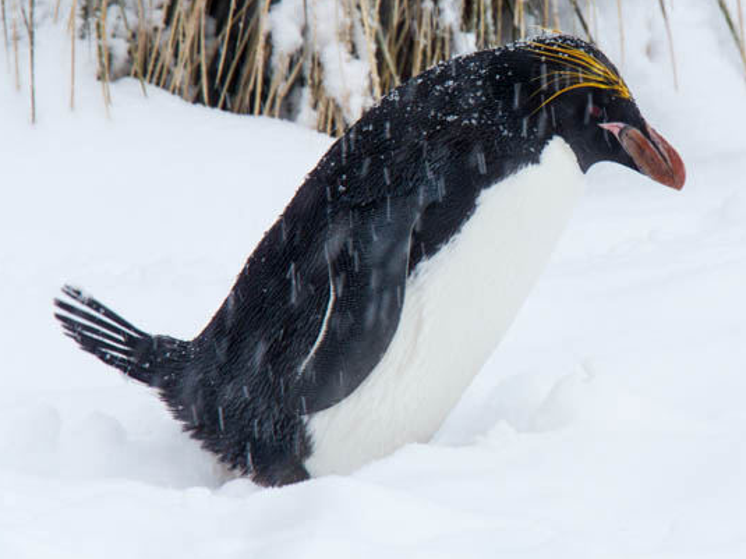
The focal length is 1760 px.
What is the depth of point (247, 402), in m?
1.44
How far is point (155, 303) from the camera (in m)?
1.88
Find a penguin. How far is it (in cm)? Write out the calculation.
Location: (389, 262)
Opposite edges: (188, 430), (618, 78)
Span in pixels = sqrt((618 - 188)^2 + (430 - 78)^2) = 556 px
True span ≈ 45.0 cm
Depth = focal length * true span / span in pixels = 1760 * 45.0 / 556 = 142.4 cm
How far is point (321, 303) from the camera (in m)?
1.40
